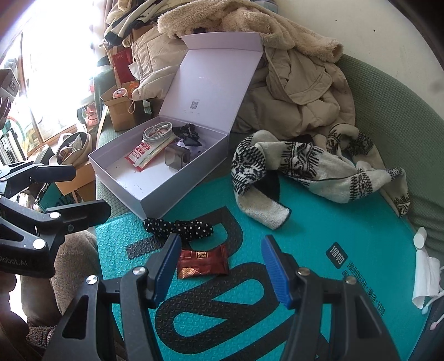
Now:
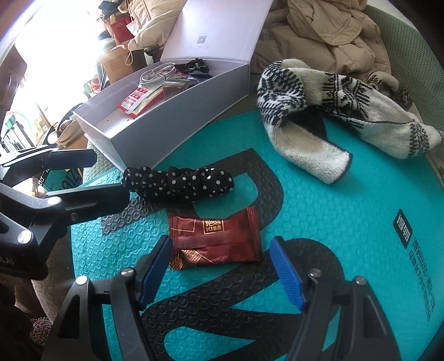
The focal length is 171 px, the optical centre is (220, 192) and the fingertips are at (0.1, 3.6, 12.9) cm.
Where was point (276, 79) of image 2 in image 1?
[246, 155]
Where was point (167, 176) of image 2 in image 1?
[175, 226]
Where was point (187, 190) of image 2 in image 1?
[186, 234]
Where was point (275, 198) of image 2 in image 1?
[237, 239]
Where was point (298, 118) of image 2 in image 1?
[258, 183]
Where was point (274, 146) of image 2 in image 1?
[238, 206]
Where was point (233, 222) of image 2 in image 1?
[213, 252]
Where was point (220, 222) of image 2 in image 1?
[206, 252]
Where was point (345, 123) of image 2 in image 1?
[297, 181]
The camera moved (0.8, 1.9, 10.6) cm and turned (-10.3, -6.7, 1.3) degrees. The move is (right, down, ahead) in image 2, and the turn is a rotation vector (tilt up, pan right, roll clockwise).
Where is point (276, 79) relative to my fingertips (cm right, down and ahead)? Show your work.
In image 1: (246, 155)
Lens distortion: too large to triangulate
Depth: about 16.8 cm
Right of the camera: about 6.9 cm
Down from the camera: about -13.8 cm
From the fingertips = (right, down, depth) - fingertips = (6.9, -13.8, 16.8) - (0.1, 3.6, 12.9) = (6.8, -17.4, 3.9) cm
Between the fingers? no
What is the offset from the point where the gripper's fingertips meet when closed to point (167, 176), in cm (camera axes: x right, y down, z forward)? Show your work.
In image 1: (175, 226)
Lens distortion: small
With the camera's turn undone = (175, 226) rotated by (10.3, 6.7, -1.3) degrees = (197, 195)
Parallax in x = 197 - 167 = 30 px
Pixels from centre = 197 - 220 = -23 px
Depth = (focal length * move right - pixels from centre * move ahead) / parallax = (171 * 0.8 - (-23) * 10.6) / 30 = (136.8 - (-243.8)) / 30 = 380.6 / 30 = 12.7 cm
Right of the camera: about -4.1 cm
Down from the camera: about -1.2 cm
From the fingertips = (right, down, depth) - fingertips = (-4.1, -1.2, 12.7) - (0.1, 3.6, 12.9) = (-4.2, -4.8, -0.2) cm
Between the fingers? no
